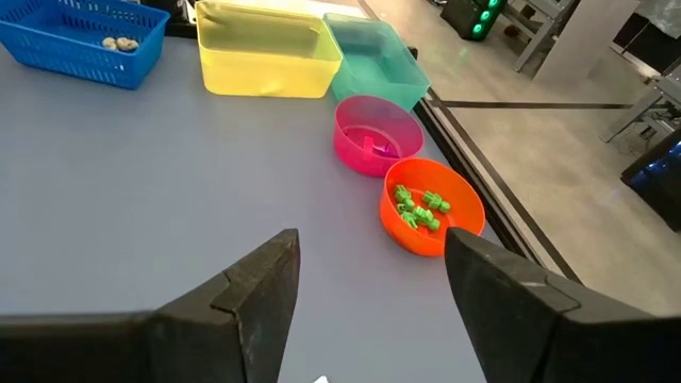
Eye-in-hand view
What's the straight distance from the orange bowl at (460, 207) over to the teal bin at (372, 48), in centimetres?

35.6 centimeters.

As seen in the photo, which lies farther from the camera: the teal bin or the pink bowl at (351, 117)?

The teal bin.

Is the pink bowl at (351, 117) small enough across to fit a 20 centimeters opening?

Yes.

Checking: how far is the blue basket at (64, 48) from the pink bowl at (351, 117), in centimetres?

33.5 centimeters.

